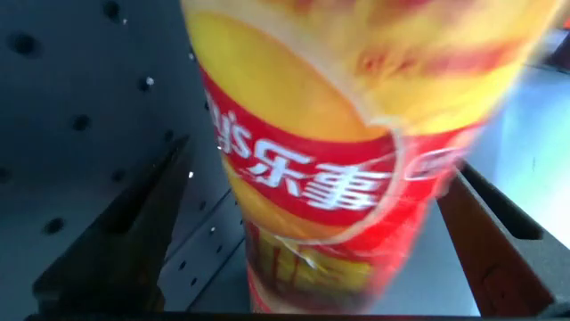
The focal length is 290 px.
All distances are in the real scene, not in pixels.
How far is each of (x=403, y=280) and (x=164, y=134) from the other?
0.172 meters

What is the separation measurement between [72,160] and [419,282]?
20.2 cm

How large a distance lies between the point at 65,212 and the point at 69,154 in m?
0.021

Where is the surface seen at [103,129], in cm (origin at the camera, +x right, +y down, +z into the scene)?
(-6.3, -1.2, 10.0)

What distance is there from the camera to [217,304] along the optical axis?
186 mm

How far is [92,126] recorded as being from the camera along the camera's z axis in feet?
0.316

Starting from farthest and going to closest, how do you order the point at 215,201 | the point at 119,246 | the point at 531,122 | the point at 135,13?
the point at 531,122 > the point at 215,201 > the point at 135,13 > the point at 119,246

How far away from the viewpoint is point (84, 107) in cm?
9.2

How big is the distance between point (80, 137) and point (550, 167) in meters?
0.364

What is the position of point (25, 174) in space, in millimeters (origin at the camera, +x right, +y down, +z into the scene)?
(-76, 3, 84)

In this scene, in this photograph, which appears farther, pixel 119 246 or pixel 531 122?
pixel 531 122

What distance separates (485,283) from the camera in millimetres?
86

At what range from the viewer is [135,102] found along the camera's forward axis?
4.22 inches

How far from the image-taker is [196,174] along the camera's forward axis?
15.0cm

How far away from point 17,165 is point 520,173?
347 millimetres

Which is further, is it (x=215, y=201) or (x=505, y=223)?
(x=215, y=201)

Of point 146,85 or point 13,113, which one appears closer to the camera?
point 13,113

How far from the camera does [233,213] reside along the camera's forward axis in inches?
7.66

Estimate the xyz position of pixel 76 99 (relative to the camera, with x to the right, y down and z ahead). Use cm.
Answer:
(-6.5, -2.0, 8.9)

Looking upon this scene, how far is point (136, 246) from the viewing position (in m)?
0.078

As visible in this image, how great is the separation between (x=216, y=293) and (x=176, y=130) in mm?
118

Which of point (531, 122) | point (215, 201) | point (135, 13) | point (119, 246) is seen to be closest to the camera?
point (119, 246)

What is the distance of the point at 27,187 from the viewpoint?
0.086 m
